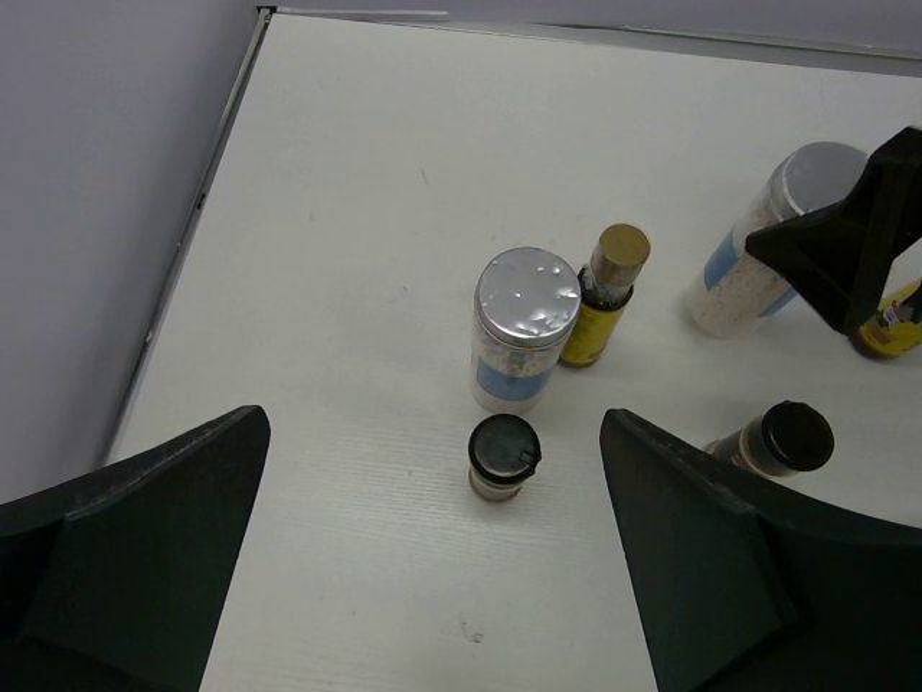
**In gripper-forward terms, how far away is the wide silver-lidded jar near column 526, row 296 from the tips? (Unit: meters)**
0.132 meters

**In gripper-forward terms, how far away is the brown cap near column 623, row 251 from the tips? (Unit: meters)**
0.158 meters

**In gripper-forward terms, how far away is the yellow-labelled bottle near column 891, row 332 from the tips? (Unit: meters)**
0.195 meters

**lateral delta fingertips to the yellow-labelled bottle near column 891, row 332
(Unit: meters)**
right by 0.328 meters

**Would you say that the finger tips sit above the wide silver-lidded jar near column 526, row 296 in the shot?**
no

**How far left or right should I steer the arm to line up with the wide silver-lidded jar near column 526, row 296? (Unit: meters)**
right by 0.042 meters

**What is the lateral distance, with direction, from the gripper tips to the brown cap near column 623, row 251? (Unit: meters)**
right by 0.097 meters

